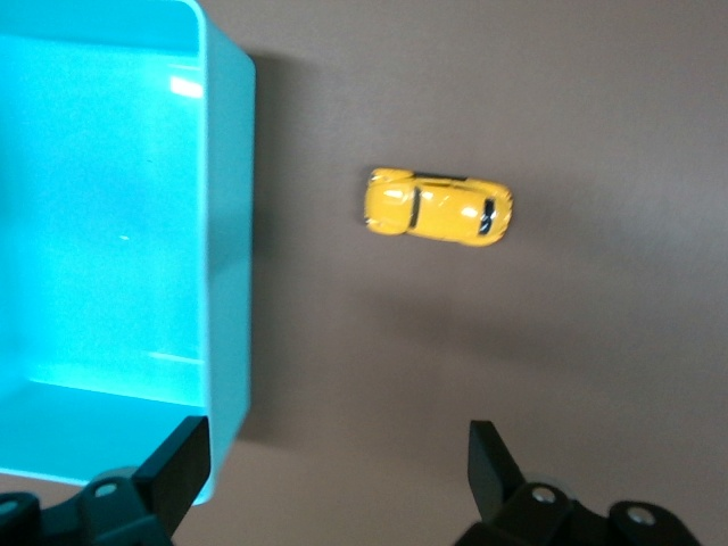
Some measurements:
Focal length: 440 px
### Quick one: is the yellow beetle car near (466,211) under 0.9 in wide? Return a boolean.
False

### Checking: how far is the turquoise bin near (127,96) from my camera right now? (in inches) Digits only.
13.2

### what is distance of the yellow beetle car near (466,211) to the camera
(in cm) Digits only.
30.4

